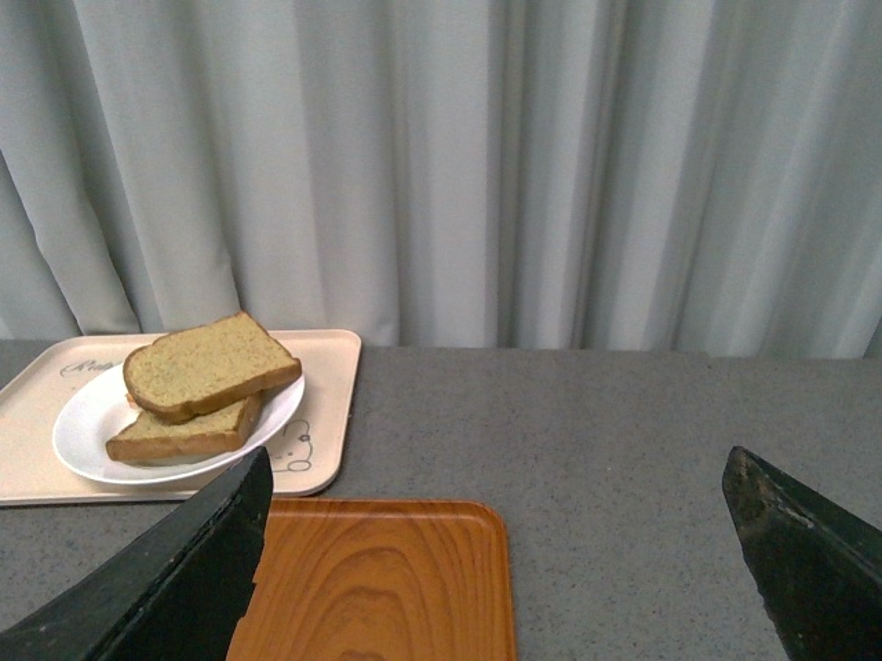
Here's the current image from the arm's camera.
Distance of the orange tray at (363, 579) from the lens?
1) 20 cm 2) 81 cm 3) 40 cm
3
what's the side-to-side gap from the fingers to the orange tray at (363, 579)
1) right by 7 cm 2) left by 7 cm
2
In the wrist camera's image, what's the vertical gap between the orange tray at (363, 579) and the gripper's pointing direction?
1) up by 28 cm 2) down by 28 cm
2
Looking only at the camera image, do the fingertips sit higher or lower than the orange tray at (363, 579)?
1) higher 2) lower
1
